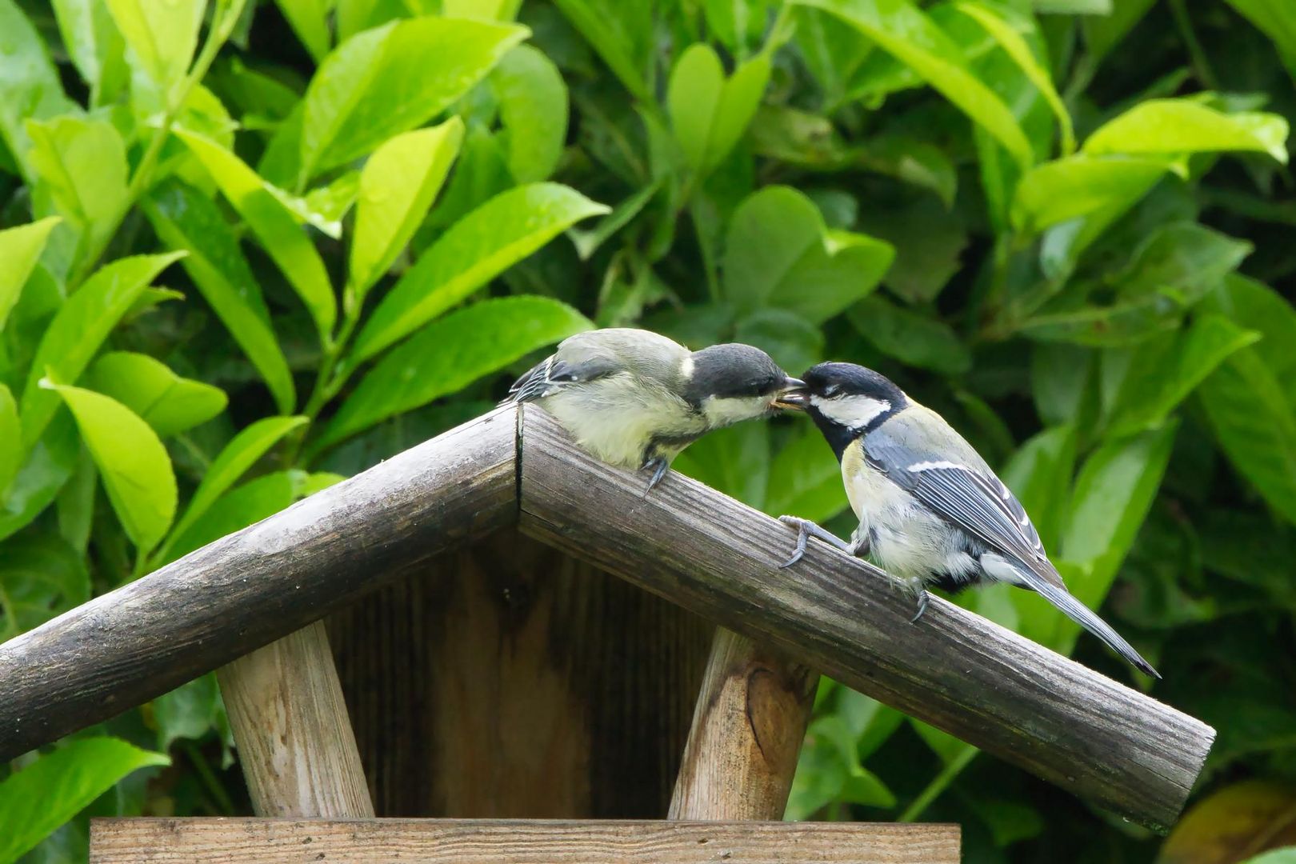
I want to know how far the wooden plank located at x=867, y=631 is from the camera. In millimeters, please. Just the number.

631

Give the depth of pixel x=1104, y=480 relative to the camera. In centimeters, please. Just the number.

85.2

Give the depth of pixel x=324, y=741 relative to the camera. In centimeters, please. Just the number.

64.8

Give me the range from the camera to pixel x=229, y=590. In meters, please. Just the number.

0.604

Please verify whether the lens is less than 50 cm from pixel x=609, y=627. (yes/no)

No

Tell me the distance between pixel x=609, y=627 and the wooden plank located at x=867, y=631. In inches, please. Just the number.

6.1

